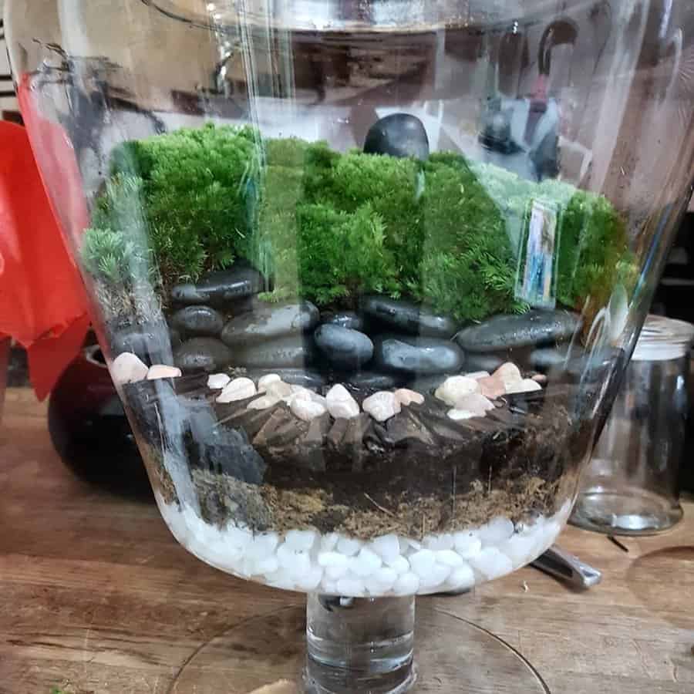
Input: Calculate the distance from the moss mound at <341, 221> to the white pebble at <456, 389>. Reply in plain English.
Output: distance from the moss mound at <341, 221> to the white pebble at <456, 389> is roughly 8.5 cm
Input: Please tell me the depth of the black stone at <519, 331> as seen from the camera. Reply in plain English.
Output: The scene depth at the black stone at <519, 331> is 50.7 cm.
Input: Depth of point <677, 50> from the viewer? Reply in plain English.
Output: The distance from the camera to point <677, 50> is 50.7 cm.
Input: Under 30 cm from the camera, point <218, 250>?
Output: No.
